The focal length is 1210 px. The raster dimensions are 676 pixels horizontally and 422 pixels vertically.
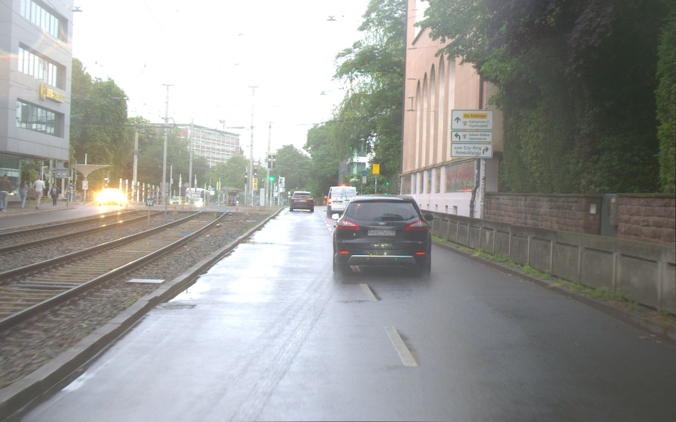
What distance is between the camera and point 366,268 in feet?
76.2

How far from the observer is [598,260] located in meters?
17.9

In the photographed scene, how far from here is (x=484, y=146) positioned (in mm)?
40969

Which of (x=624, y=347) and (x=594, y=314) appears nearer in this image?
(x=624, y=347)

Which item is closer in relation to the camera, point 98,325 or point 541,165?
point 98,325

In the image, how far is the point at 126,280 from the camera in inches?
743

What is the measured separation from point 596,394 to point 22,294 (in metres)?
9.40

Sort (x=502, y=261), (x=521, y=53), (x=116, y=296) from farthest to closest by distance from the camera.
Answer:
(x=521, y=53) → (x=502, y=261) → (x=116, y=296)

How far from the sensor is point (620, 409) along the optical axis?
340 inches

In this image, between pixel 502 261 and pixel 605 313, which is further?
pixel 502 261

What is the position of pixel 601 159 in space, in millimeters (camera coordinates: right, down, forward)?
(6312, -1117, 28603)

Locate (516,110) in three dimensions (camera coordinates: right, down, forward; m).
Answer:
(5.68, -3.00, 37.91)

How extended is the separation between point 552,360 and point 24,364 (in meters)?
4.78

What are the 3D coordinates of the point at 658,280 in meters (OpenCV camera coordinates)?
(3.92, 0.89, 14.69)

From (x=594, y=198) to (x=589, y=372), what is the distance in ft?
55.3

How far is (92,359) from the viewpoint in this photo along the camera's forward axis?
1037 centimetres

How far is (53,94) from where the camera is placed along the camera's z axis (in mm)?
70597

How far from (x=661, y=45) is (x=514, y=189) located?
16683mm

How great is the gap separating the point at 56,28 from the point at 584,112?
155 ft

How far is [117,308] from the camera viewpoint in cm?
1417

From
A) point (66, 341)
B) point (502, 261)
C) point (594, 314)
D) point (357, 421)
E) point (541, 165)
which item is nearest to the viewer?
point (357, 421)

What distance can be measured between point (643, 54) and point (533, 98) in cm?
834

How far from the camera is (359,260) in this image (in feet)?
69.3
